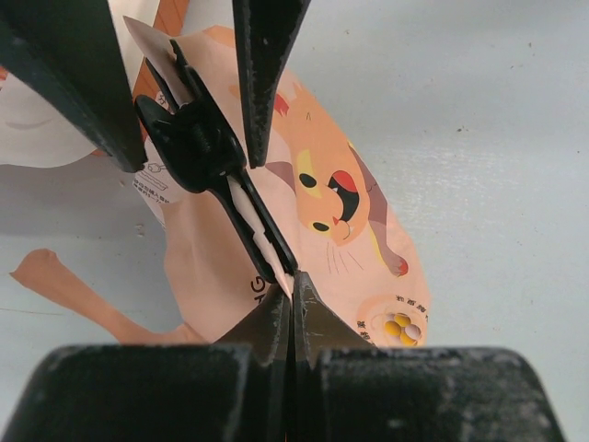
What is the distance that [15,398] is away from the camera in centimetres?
29.9

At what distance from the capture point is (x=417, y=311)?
0.168 meters

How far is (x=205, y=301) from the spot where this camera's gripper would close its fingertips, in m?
0.044

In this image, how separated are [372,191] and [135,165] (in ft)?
0.422

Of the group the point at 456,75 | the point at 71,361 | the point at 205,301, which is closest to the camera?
the point at 71,361

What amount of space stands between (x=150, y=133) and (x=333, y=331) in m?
0.081

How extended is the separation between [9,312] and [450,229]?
15.04 inches

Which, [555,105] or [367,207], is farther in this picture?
[555,105]

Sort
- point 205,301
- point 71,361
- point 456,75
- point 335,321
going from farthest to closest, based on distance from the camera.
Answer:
point 456,75
point 205,301
point 335,321
point 71,361

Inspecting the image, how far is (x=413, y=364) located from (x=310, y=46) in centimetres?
32.9

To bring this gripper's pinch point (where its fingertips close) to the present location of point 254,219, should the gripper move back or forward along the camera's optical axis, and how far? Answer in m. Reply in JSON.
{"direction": "back", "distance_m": 0.031}

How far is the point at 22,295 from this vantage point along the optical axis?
31.2 centimetres

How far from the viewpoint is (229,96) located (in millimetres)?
155

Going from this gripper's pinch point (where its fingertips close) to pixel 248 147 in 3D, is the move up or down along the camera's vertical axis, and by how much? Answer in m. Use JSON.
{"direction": "up", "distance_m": 0.041}

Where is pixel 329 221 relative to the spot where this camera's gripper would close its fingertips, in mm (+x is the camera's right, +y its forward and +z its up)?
(16, 30, 18)

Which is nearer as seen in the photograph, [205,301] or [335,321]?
[335,321]

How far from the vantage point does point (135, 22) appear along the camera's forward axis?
13.1 centimetres

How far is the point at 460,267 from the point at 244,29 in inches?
9.95

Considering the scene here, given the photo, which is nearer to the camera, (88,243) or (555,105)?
(555,105)

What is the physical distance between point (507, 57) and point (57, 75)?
12.96 inches

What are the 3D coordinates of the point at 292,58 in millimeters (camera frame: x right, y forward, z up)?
(-9, 317, 145)

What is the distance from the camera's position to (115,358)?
3.3 centimetres

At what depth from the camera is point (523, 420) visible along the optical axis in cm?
3.0

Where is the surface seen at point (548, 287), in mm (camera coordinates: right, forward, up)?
(185, 268, -49)

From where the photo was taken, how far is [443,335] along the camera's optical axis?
270 mm

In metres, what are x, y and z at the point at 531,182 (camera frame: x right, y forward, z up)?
(0.179, 0.280, 0.031)

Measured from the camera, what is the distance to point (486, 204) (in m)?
0.281
